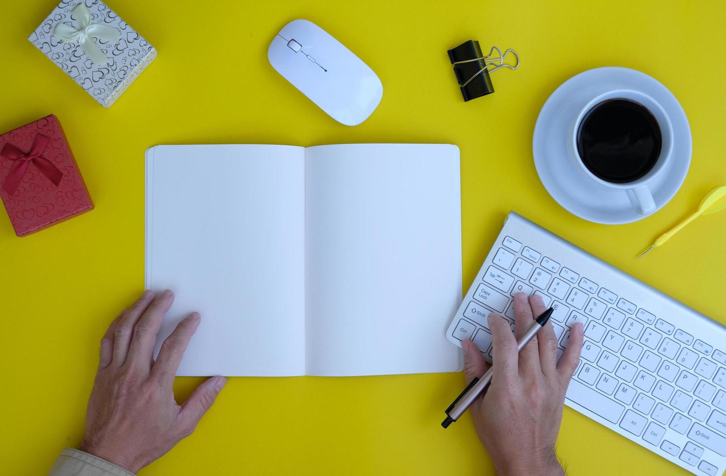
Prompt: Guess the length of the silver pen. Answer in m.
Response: 0.144

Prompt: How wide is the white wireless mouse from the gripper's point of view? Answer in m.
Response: 0.055

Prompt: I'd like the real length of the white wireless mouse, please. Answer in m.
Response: 0.111

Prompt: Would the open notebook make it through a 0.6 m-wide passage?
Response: Yep

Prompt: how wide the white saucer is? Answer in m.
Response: 0.142

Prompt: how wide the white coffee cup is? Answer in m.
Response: 0.081

